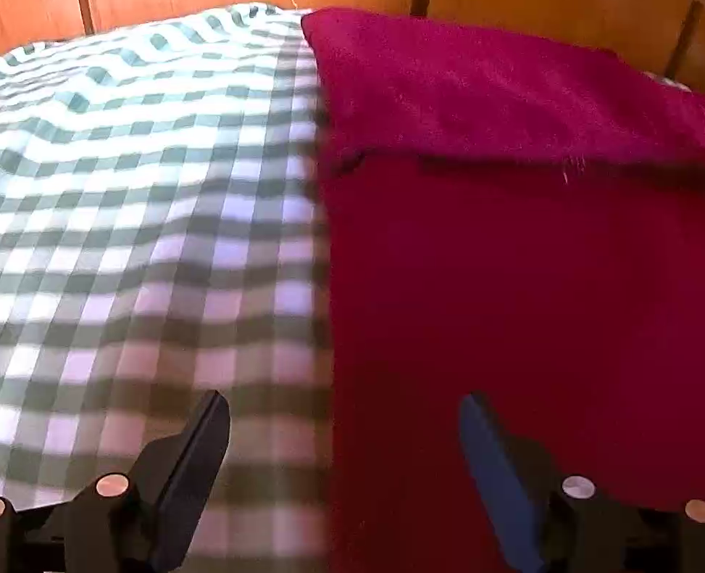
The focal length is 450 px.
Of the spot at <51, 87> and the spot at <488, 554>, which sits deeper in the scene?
The spot at <51, 87>.
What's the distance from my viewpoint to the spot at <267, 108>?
25.1 cm.
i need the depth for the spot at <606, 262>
18.3 cm.
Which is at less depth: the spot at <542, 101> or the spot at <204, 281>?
The spot at <204, 281>.
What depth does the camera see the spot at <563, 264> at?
18.0 cm.
